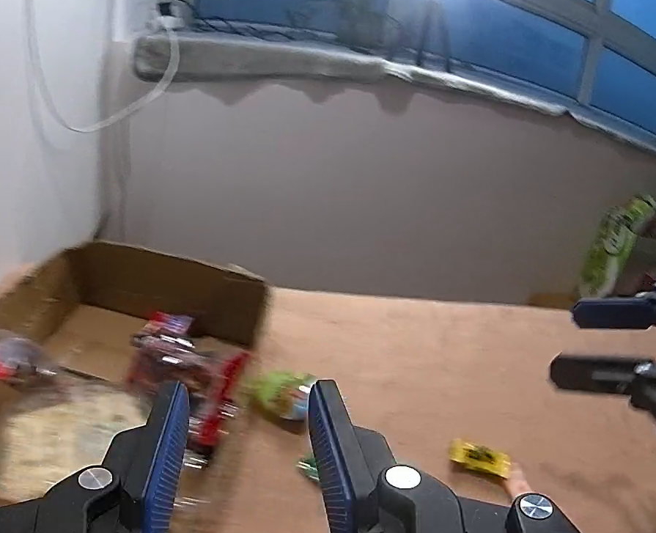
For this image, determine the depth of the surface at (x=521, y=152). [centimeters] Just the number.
83.8
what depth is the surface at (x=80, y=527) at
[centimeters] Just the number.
5.7
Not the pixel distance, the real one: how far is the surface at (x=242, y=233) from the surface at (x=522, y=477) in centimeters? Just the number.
66.9
